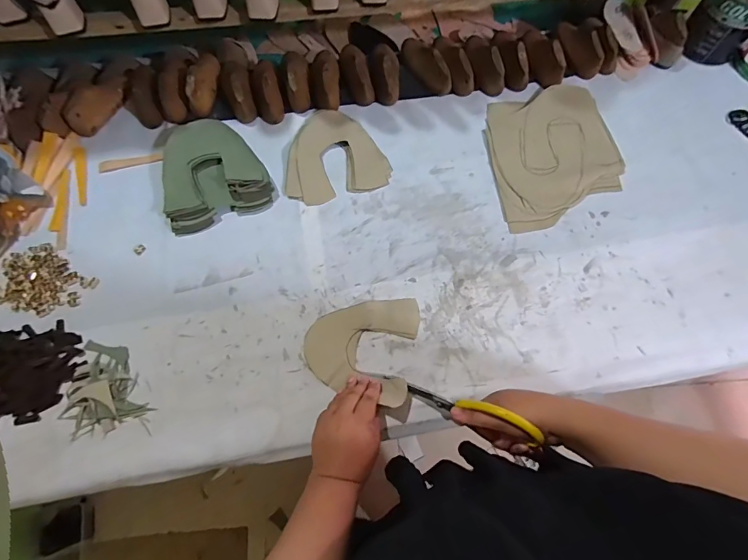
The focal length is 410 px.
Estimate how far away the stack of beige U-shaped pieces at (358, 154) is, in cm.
70.0
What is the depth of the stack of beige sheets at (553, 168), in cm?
70.2
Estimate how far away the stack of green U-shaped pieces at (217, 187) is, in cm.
67.5
